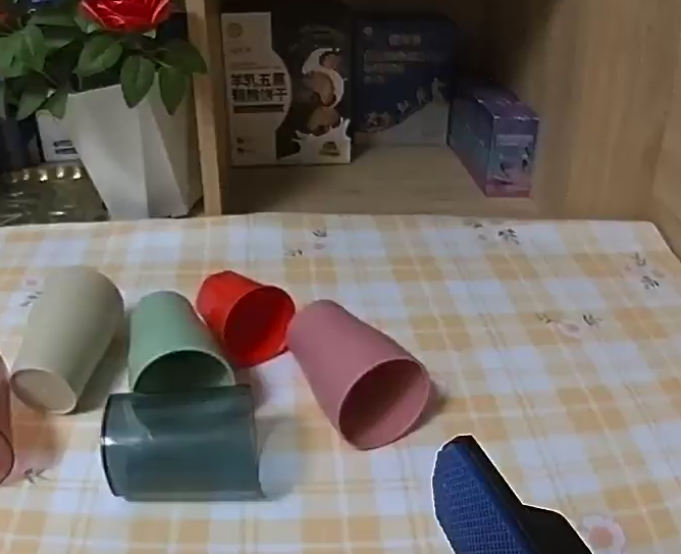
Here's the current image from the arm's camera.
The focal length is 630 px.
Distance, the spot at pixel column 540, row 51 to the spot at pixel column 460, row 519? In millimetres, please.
761 mm
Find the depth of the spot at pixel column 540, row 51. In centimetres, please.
74.9 cm
